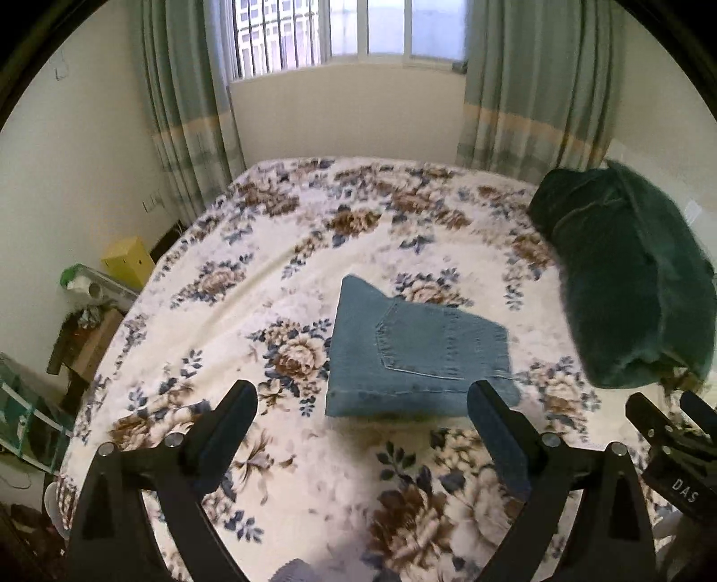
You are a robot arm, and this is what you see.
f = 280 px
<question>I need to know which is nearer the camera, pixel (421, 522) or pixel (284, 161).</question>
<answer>The closer one is pixel (421, 522).</answer>
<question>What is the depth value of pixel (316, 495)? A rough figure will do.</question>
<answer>It's 0.36 m away.</answer>
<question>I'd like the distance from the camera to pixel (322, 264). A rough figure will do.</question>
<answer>0.72 m or so.</answer>
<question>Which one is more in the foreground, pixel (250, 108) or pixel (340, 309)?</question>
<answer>That's pixel (340, 309).</answer>
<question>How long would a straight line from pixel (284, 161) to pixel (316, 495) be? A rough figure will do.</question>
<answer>Just about 1.42 m.</answer>
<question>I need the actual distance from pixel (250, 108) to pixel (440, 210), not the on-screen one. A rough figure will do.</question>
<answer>I get 1.34 m.</answer>
